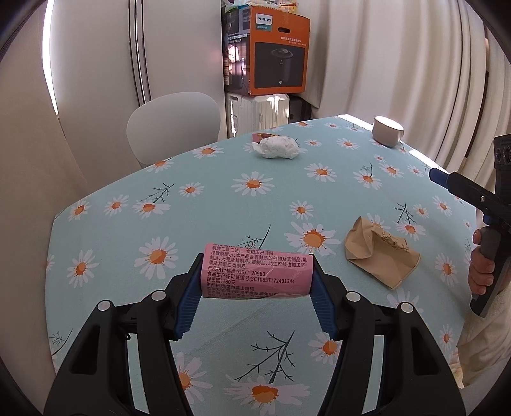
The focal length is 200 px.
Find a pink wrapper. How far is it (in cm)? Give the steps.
Location: (257, 272)
Opposite edges: (254, 299), (258, 249)
Span in pixels = sqrt((258 - 254)^2 + (299 - 249)^2) = 50 px
Physical span: about 2.8 cm
Distance from the camera = focal length * physical span / span in pixels = 200 * 2.8 / 50 = 11.2 cm
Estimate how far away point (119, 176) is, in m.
0.97
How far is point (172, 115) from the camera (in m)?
0.66
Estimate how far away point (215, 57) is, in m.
0.89
